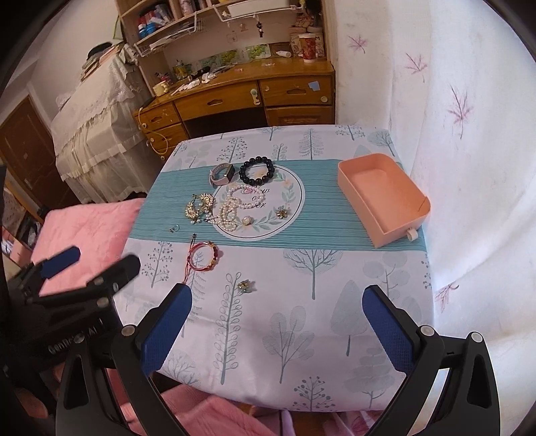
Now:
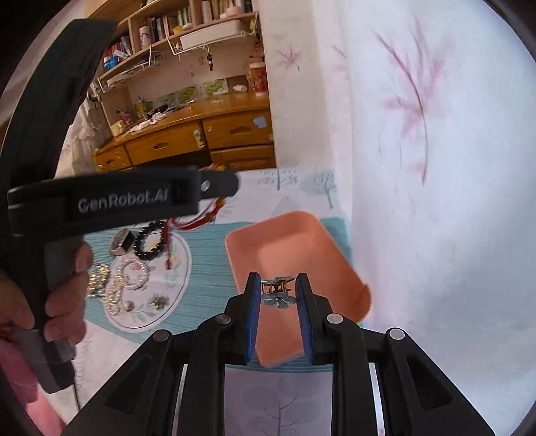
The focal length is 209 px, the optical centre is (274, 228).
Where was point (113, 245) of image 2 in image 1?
[213, 178]
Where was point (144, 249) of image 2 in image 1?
[251, 177]
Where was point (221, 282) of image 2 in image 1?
[334, 197]
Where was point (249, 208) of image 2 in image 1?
[336, 150]
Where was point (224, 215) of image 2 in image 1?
[318, 154]
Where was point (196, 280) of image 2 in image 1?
[311, 196]
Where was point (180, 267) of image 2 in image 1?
[294, 187]
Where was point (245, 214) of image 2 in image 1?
[334, 154]
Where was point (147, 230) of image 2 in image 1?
[249, 164]
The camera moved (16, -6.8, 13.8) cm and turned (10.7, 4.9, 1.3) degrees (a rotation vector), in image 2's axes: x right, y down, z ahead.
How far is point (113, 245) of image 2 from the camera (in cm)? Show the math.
Same point in image 1: (213, 178)
Lens distortion: too large to triangulate
Estimated depth ~ 36.6 cm
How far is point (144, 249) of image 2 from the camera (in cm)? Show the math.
Same point in image 1: (251, 177)
Lens distortion: too large to triangulate
Estimated depth ~ 35.7 cm
